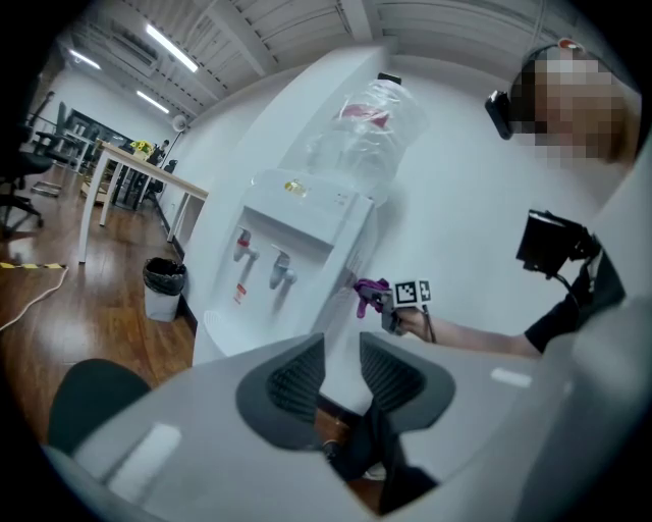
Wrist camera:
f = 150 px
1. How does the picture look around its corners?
Dark, with fisheye distortion
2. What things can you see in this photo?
Water dispenser, bottle, trash bin, table, chairs, person, gripper
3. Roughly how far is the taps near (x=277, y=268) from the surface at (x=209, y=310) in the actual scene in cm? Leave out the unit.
26.6
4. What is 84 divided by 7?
12
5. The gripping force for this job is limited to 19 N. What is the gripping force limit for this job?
The gripping force limit is 19 N.
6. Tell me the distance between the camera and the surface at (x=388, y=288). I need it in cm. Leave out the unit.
43.2
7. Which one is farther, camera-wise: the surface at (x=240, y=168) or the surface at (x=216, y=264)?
surface at (x=240, y=168)
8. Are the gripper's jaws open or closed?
Open
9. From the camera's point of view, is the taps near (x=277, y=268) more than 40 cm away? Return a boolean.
false
